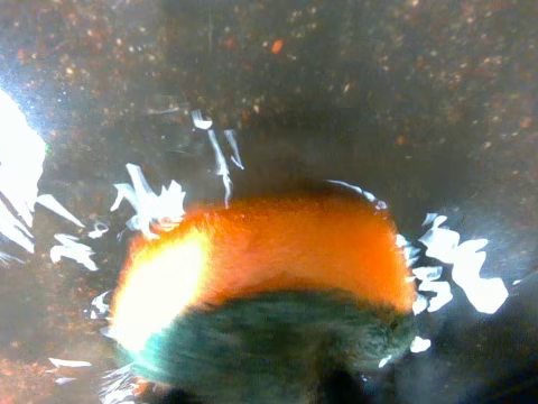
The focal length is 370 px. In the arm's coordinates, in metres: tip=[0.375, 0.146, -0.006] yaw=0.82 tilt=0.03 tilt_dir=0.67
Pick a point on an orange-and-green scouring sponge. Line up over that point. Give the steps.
Orange-and-green scouring sponge: at (265, 297)
Where the gripper would land: (265, 330)
Error right in the image ≈ -0.001 m
Error up in the image ≈ 0.029 m
Image right, in the arm's axes = (cos(yaw), sin(yaw)) = (cos(0.82), sin(0.82)) = (0.682, 0.731)
Image up, in the arm's axes = (-sin(yaw), cos(yaw)) = (-0.731, 0.682)
Move = error right × image right + error up × image up = -0.001 × (0.682, 0.731) + 0.029 × (-0.731, 0.682) = (-0.022, 0.019) m
Target = tip + move = (0.375, 0.146) + (-0.022, 0.019) = (0.353, 0.165) m
Distance to move = √((-0.022)² + 0.019²) = 0.029 m
Lined up before moving (within 0.02 m)? 0.029 ≥ 0.02, so no
